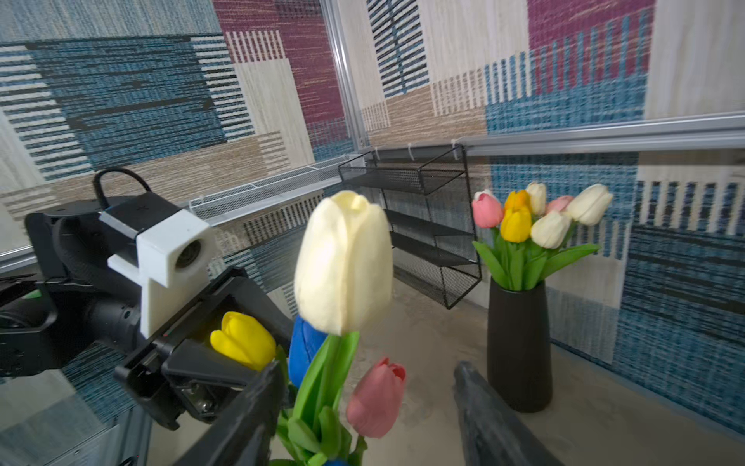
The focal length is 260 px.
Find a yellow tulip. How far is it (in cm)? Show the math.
Pixel: (244, 340)
Edges: (221, 327), (275, 354)
Size in pixels = √((275 - 221)² + (354 - 327)²) = 60 px
Physical size ≈ 4.0 cm
Depth = focal length × physical size / size in pixels = 260 × 4.0 / 60 = 17.3 cm
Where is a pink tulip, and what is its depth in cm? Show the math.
Pixel: (376, 400)
Edges: (356, 387), (399, 409)
Size in pixels = √((399 - 356)² + (409 - 387)²) = 48 px
Physical size ≈ 3.0 cm
Depth = focal length × physical size / size in pixels = 260 × 3.0 / 48 = 16.2 cm
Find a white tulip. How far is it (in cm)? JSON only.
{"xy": [588, 206], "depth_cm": 28.8}
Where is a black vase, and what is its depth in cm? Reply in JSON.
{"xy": [518, 340], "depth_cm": 38.4}
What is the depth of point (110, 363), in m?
0.594
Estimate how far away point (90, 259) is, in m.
0.192
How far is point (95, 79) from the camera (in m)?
0.506
